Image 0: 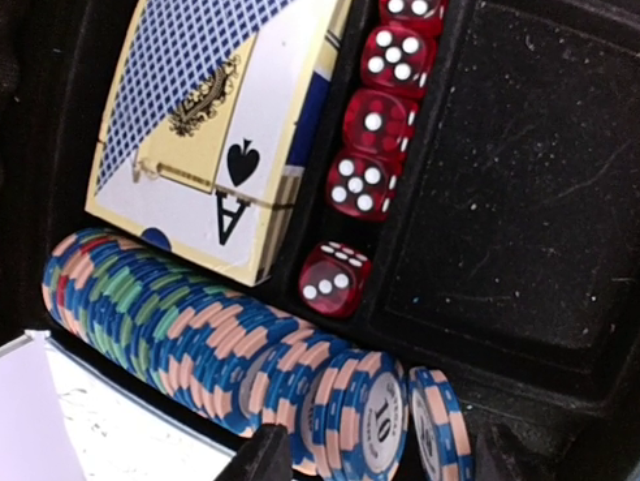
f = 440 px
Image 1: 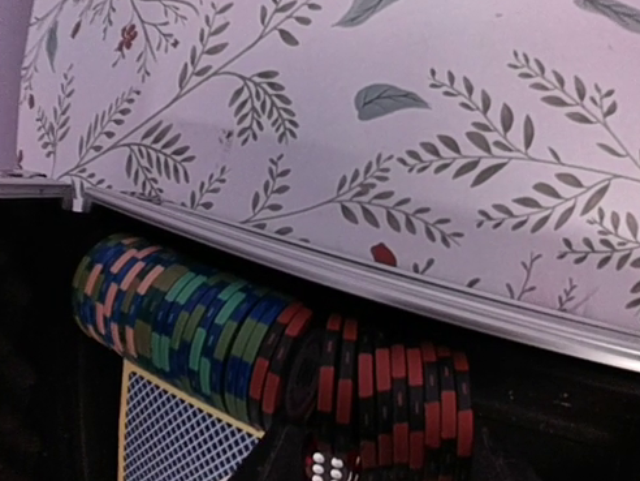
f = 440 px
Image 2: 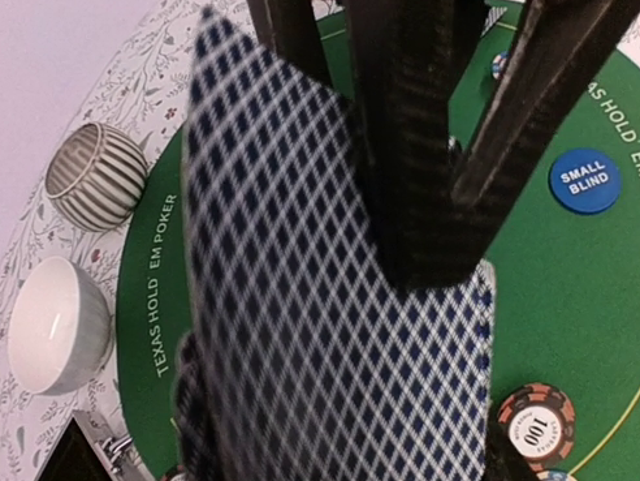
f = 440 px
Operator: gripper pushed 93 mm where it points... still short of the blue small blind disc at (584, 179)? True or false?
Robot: True.
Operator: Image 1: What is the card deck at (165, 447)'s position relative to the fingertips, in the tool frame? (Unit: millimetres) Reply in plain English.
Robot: 76 mm to the left, 39 mm down and 19 mm forward from the fingertips.
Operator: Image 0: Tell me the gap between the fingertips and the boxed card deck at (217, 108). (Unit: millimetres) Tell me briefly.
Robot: 92 mm, roughly.
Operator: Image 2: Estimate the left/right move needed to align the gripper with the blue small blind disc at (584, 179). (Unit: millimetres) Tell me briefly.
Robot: Approximately 130 mm to the right.
